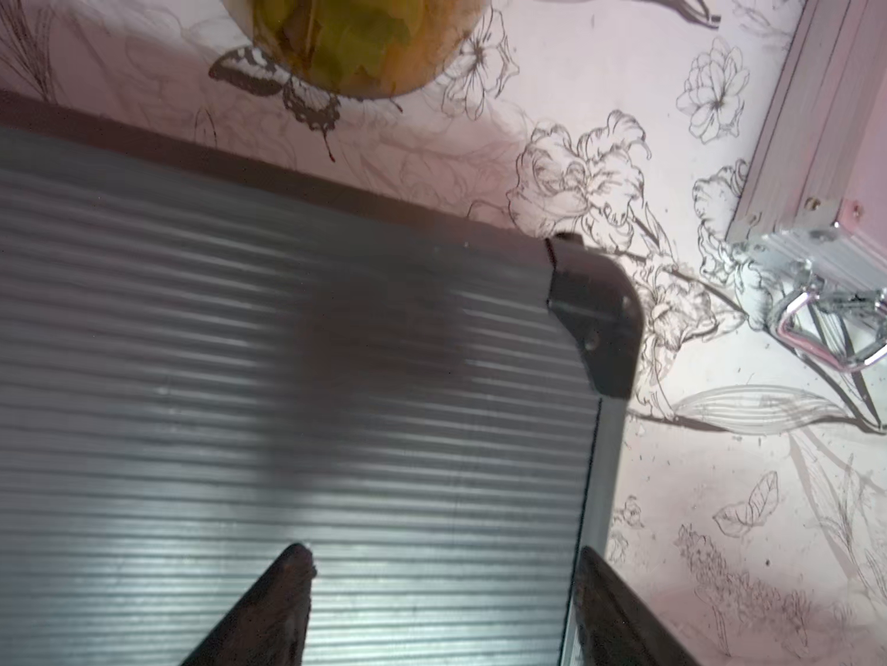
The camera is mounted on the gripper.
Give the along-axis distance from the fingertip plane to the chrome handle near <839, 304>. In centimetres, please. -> 20.7 cm
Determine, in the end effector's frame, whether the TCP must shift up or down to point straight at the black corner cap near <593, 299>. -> Up
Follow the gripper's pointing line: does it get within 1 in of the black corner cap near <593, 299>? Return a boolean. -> False
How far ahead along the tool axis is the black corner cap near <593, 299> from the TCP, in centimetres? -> 6.8 cm
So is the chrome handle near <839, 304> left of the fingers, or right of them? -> Right
